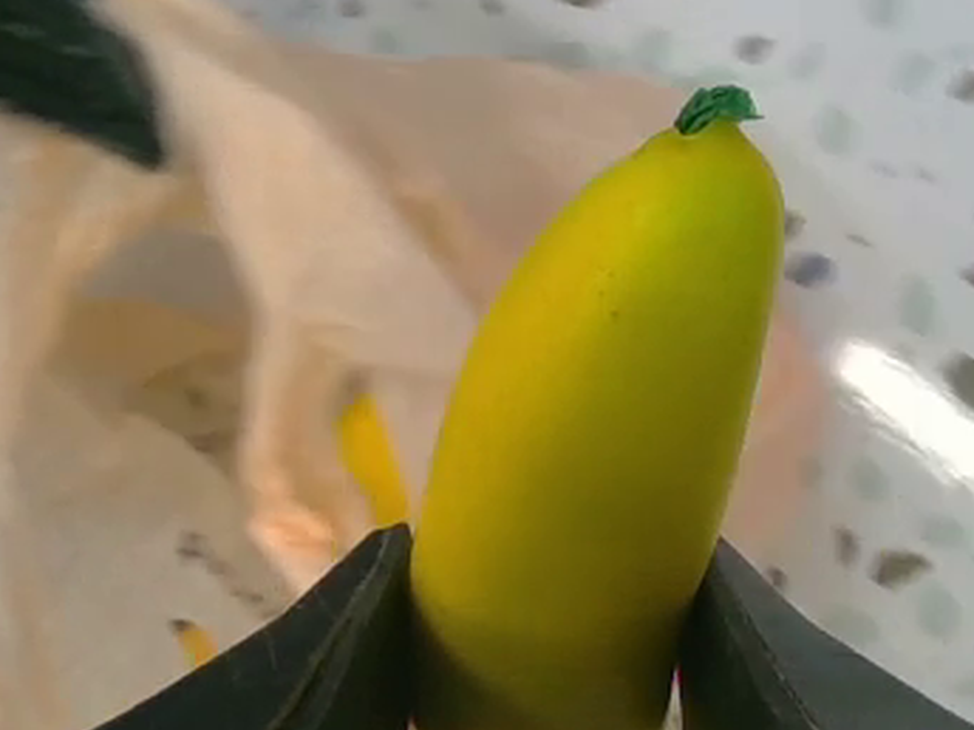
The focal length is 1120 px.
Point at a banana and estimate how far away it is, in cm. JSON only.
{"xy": [601, 397], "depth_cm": 11.1}
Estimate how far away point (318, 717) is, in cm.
8.5
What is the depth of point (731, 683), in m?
0.10
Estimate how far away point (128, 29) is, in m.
0.30
